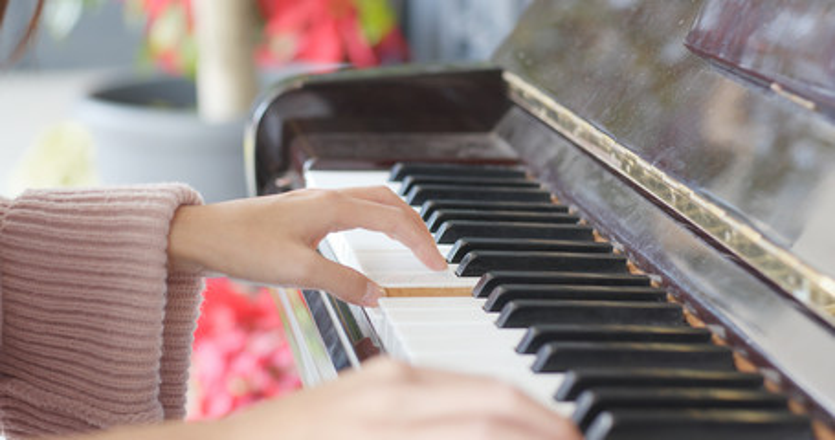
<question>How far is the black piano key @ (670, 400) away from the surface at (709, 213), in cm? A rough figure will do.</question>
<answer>approximately 14 cm</answer>
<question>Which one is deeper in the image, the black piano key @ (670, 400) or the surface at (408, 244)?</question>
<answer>the surface at (408, 244)</answer>
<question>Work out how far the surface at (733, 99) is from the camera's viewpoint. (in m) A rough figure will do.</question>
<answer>approximately 0.81 m</answer>
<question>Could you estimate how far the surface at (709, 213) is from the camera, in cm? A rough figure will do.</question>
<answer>approximately 78 cm</answer>
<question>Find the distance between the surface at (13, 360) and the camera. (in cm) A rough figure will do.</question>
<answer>approximately 90 cm</answer>
